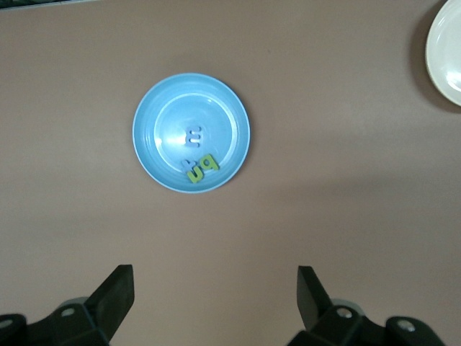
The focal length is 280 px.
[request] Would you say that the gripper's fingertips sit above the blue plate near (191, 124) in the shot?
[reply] No.
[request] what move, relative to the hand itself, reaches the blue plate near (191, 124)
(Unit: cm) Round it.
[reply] Left by 6 centimetres, then up by 12 centimetres, then forward by 34 centimetres.
